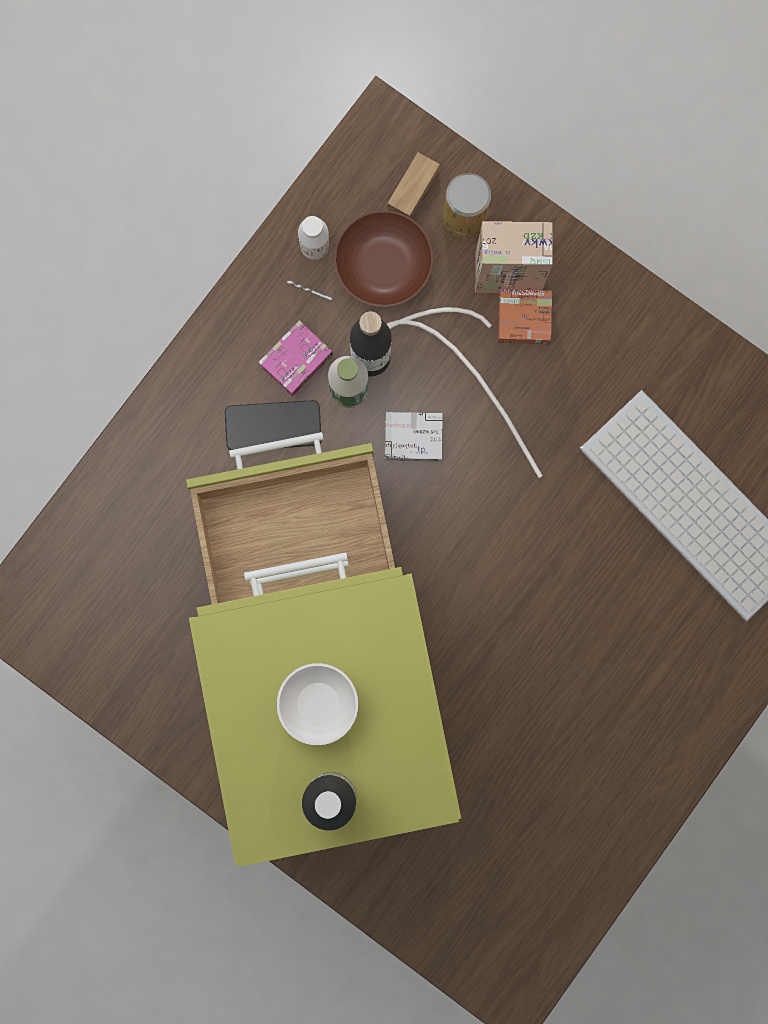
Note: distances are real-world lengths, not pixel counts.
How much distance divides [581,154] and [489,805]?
1.409 meters

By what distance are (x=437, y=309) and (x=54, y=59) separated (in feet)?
3.912

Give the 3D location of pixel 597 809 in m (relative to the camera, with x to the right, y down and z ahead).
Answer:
(0.315, 0.439, 2.431)

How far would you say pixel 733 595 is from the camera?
2.452 meters

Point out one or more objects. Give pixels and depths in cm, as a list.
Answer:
- box [413,436]: 247.0 cm

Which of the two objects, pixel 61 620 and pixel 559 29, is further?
pixel 559 29

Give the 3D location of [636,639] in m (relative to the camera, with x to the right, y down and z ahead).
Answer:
(0.377, 0.191, 2.461)

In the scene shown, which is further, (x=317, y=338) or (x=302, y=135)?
(x=302, y=135)

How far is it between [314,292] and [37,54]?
3.592ft

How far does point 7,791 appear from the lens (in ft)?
10.116

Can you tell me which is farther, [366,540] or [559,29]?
[559,29]

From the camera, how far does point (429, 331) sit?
2.507 metres

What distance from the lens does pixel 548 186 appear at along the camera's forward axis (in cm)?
322.5

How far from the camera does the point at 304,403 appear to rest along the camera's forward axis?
98.06 inches

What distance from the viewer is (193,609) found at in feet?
8.077

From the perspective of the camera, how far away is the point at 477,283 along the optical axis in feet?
8.084

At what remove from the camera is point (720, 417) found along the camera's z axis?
2.500 metres

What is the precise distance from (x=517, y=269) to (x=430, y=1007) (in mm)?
1432
